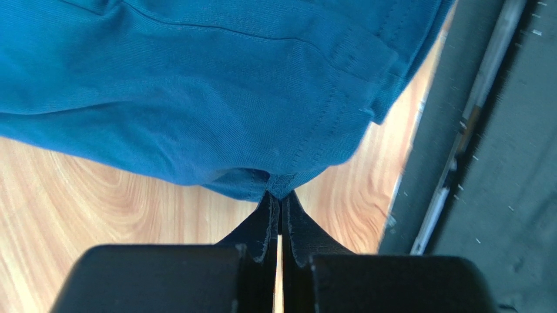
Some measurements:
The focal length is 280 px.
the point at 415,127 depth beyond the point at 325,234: 2.8 in
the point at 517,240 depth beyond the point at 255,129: 2.1 in
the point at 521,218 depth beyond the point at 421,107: 1.2 in
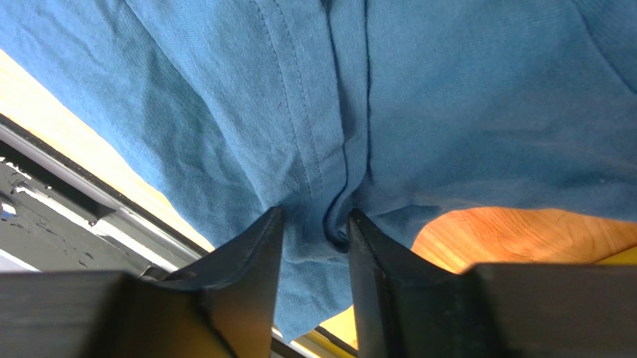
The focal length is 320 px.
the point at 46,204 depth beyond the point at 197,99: 3.6 in
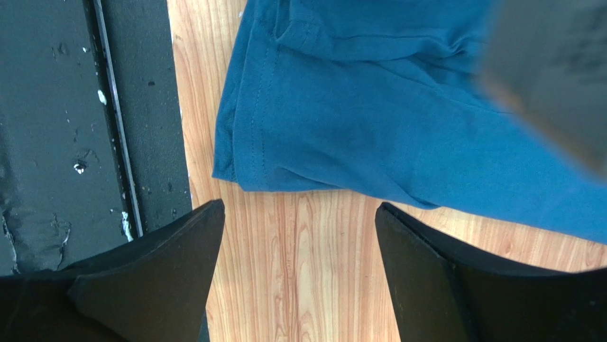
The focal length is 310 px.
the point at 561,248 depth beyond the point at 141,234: 3.0 in
